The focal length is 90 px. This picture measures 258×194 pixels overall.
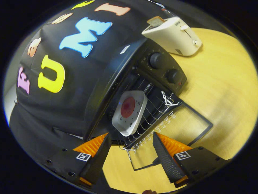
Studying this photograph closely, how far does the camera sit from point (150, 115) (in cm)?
24.2

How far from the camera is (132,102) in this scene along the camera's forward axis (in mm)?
288

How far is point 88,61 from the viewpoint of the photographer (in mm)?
490

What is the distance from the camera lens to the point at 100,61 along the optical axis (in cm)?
51.5

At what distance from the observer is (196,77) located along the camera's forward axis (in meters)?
0.190

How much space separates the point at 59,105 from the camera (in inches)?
20.90

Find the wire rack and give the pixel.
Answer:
[155,110]

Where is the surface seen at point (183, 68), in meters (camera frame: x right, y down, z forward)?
(0.191, -0.116, 0.248)

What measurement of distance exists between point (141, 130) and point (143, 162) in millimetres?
131

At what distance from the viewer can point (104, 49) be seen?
47.9 centimetres

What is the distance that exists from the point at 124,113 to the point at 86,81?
42.4 cm

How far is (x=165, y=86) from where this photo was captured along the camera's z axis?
0.605 ft

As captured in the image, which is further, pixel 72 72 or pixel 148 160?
pixel 72 72

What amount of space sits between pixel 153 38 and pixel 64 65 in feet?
1.886

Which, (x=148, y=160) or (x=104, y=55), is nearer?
(x=148, y=160)

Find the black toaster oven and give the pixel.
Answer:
(144, 81)

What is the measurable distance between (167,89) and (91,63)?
20.44 inches

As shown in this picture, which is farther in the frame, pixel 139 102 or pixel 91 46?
pixel 91 46

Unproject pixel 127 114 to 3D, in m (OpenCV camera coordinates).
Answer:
(-0.006, 0.067, 0.286)
